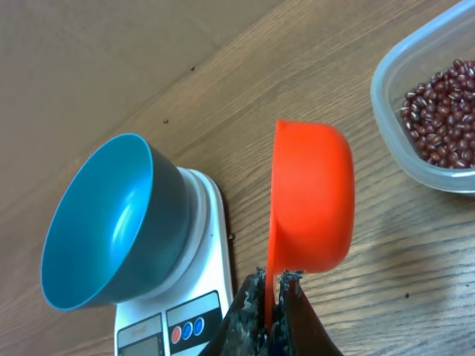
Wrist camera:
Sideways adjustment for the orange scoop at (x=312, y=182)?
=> Right 0.010m
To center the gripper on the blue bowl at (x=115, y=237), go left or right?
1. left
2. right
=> 1
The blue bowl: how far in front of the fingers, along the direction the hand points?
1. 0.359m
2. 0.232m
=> 2
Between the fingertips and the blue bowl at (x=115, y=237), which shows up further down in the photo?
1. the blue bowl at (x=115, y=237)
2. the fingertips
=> 2
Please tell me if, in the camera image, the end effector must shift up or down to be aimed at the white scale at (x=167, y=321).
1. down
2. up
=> 1
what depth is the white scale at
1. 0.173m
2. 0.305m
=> 2
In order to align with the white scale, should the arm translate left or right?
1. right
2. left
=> 2
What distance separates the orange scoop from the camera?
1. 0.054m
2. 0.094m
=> 2
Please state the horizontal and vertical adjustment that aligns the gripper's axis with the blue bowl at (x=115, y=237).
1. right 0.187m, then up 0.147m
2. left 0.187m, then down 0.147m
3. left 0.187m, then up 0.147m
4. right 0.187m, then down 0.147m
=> 2
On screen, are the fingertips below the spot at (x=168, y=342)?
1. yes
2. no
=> 2
